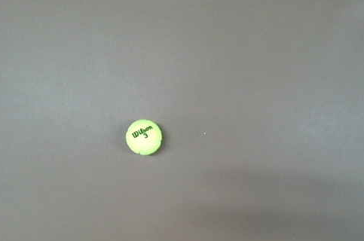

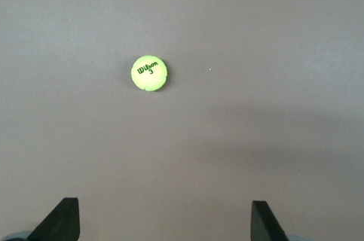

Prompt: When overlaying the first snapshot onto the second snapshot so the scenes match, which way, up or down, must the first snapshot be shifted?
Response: up

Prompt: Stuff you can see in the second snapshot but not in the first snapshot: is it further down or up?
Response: down

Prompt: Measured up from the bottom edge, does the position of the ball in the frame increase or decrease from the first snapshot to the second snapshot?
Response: increase

